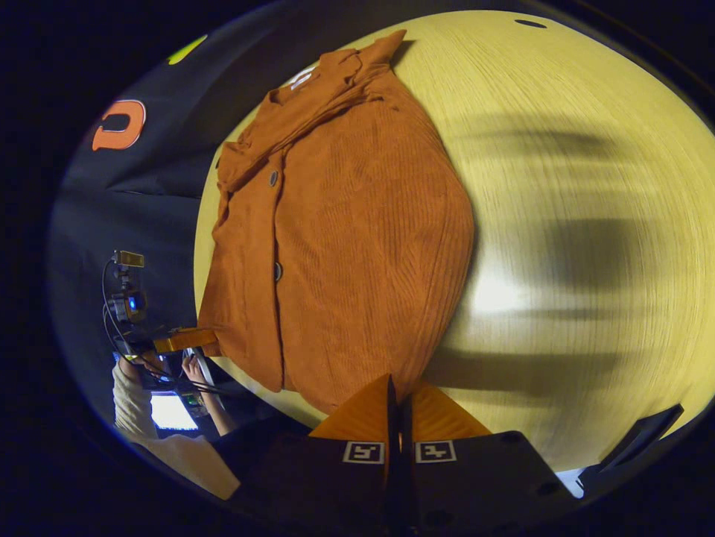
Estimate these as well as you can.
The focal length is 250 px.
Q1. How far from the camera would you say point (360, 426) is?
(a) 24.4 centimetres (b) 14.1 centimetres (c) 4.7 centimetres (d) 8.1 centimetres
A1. (d)

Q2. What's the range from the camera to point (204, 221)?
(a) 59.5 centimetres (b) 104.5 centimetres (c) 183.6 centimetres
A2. (a)

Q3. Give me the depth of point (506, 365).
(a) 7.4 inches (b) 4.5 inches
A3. (b)

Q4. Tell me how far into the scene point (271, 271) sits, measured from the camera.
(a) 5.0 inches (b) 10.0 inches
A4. (b)

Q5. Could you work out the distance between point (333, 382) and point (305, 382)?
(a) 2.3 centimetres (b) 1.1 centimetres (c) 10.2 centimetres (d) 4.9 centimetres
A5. (d)

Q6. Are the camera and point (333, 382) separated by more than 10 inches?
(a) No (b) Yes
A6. (a)

